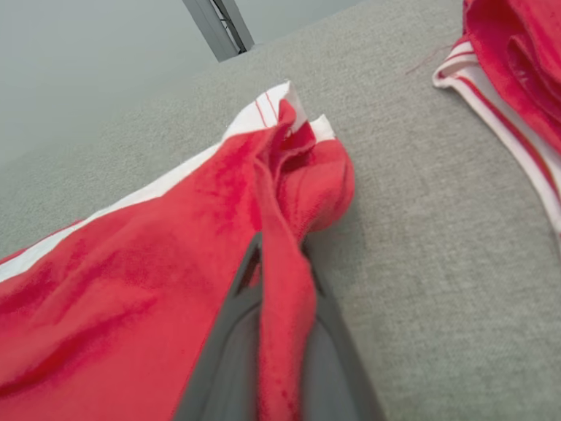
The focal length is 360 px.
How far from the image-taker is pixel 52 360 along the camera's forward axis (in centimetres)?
12.8

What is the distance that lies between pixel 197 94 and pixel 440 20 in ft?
0.588

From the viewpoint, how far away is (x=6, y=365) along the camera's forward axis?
5.28 inches

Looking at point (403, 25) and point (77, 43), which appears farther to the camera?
point (77, 43)

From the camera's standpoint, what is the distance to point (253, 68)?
279 millimetres

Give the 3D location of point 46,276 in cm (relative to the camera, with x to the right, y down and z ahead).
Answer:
(-10.2, 2.9, 15.4)

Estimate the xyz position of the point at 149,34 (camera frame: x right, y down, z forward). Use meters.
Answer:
(-0.208, -0.281, 0.575)

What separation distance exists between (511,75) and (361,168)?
0.066 meters

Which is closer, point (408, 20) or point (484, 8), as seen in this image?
point (484, 8)

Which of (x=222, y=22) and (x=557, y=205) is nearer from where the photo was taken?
(x=557, y=205)

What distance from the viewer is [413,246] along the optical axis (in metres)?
0.124

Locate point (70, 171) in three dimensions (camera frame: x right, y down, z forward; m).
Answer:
(-0.169, -0.032, 0.287)

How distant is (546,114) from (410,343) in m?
0.092

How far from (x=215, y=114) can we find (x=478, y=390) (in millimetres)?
213

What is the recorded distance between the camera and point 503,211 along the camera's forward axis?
0.392 ft

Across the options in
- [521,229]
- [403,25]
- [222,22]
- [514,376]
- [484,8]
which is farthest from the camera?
[222,22]

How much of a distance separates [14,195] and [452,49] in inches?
13.56

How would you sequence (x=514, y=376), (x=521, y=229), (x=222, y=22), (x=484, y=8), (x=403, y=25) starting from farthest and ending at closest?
(x=222, y=22)
(x=403, y=25)
(x=484, y=8)
(x=521, y=229)
(x=514, y=376)

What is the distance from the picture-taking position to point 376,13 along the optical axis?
25.9 centimetres

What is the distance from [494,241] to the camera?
0.114m

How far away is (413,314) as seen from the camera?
110 millimetres

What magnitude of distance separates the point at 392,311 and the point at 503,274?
1.39 inches

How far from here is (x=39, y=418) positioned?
12.3 cm
